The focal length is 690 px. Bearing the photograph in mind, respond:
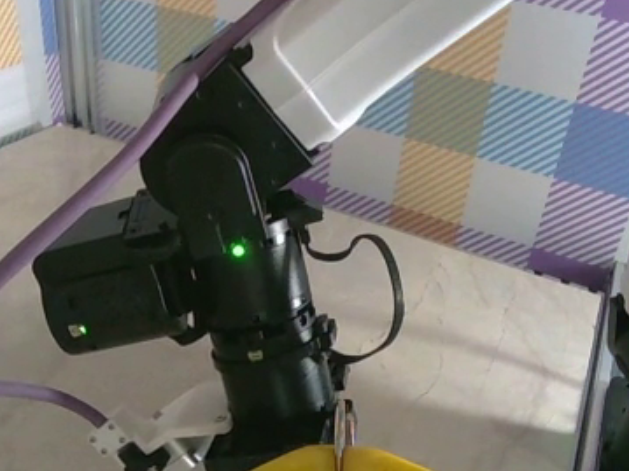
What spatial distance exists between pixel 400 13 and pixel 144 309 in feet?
0.572

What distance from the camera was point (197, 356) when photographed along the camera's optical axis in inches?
21.90

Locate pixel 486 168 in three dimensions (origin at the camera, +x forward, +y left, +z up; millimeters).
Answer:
(778, -196, 76)

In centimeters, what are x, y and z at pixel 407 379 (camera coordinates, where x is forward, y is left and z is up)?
(55.8, -7.6, -11.6)

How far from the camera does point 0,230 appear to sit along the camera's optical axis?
27.14 inches

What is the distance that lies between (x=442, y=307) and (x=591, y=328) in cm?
14.3

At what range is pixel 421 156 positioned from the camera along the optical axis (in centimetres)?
80.8

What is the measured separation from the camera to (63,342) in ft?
1.105

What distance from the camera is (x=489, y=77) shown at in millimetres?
734

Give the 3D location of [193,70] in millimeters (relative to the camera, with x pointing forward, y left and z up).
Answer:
(286, 50, 68)

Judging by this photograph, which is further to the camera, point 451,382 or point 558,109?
point 558,109

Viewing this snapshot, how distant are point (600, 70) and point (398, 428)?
41.9cm

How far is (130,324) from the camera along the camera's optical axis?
1.075 feet

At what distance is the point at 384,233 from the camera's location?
75.7cm

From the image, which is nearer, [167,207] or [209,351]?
[167,207]

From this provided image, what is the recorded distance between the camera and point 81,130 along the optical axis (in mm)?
912

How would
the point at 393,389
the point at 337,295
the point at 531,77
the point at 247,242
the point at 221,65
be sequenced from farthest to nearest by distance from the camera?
the point at 531,77 → the point at 337,295 → the point at 393,389 → the point at 247,242 → the point at 221,65

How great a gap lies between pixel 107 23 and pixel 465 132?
500 millimetres

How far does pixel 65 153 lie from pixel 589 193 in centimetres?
61.7

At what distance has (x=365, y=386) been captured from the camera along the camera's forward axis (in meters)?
0.547

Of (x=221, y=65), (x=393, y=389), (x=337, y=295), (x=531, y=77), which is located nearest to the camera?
(x=221, y=65)

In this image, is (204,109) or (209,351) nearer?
(204,109)

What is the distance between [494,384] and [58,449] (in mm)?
336
